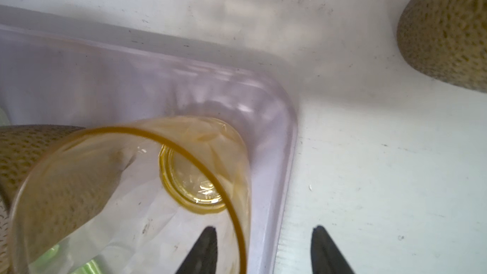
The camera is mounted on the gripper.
Where do I need to move, side to side and up and down, to be pointing at the pale lavender rectangular tray at (52, 78)? Measure in mm.
=> Left 148 millimetres; up 26 millimetres
Tell me how far into the scene the pale lavender rectangular tray at (52, 78) sits, measured from the camera. Measure in mm.
=> 168 millimetres
